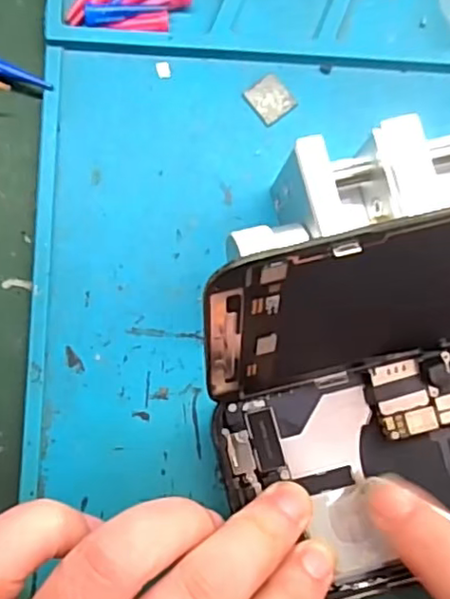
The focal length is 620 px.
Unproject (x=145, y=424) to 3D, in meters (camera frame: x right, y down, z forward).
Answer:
(-0.026, 0.041, 0.196)

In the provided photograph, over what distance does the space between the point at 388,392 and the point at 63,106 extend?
0.143m

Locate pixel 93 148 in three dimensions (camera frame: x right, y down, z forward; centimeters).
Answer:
(-4.5, -5.0, 21.1)

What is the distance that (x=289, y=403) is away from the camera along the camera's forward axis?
20.2 centimetres

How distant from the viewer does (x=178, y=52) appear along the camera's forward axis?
0.222 m

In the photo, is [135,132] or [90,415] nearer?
[90,415]

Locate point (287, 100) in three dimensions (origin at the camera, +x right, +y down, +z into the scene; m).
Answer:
(0.020, -0.068, 0.225)

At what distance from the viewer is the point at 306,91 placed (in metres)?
0.228

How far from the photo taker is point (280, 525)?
17.6 cm

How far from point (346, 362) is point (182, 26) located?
0.418 ft

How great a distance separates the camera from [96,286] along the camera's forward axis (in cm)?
20.2

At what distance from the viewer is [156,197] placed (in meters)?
0.212

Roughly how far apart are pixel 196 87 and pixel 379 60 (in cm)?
6.5

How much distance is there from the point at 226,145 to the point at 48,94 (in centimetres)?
6.2

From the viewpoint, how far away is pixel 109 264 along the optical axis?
0.205m

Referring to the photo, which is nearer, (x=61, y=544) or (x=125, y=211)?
(x=61, y=544)

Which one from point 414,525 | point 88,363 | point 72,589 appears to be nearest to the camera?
point 72,589

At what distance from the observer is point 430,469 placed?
20.5 cm

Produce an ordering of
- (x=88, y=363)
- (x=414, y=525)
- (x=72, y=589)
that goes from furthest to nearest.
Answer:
(x=88, y=363) → (x=414, y=525) → (x=72, y=589)

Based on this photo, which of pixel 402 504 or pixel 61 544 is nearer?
pixel 61 544

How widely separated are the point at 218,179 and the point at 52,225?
58 millimetres

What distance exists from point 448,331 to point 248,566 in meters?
0.098

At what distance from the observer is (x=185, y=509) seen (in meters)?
0.159
